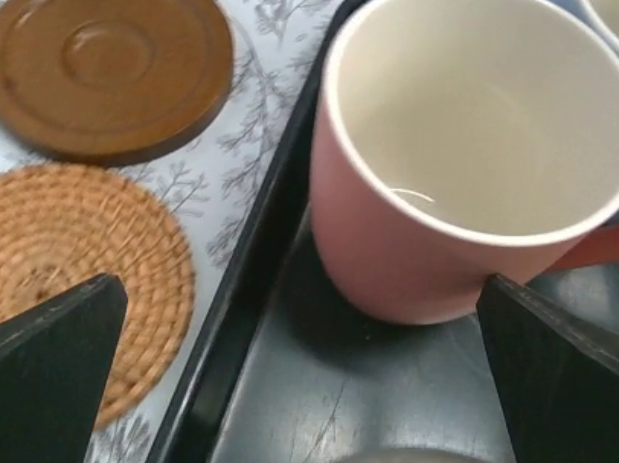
To line the gripper up with the dark wooden coaster at [105, 60], it needs to move 8.8 cm left.
Depth-wise, along the approach, the woven coaster at [38, 229] lies in front of the fingers by 5.8 cm.
In the left-right direction, the woven coaster at [38, 229] is displaced from the claw by 10.1 cm left.
